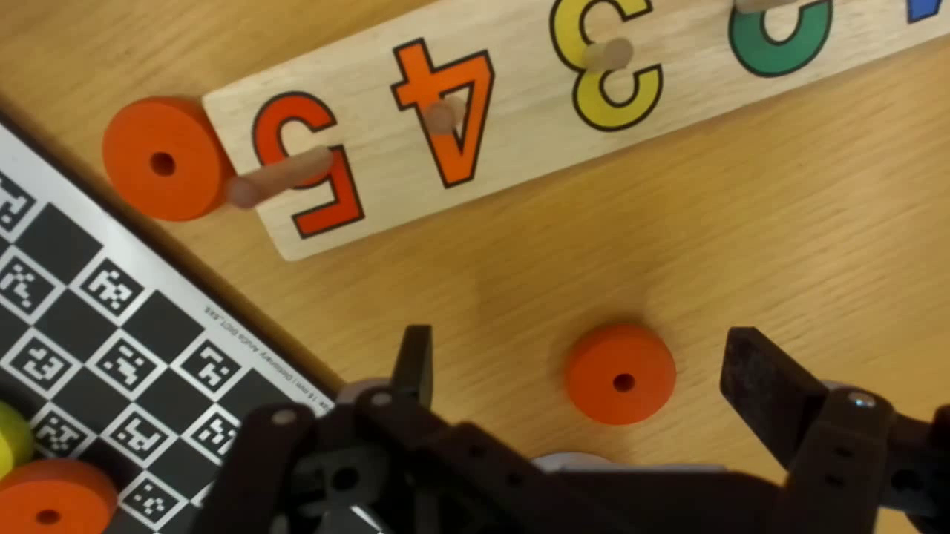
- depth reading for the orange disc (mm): 184
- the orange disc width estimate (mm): 38
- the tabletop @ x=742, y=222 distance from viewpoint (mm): 176
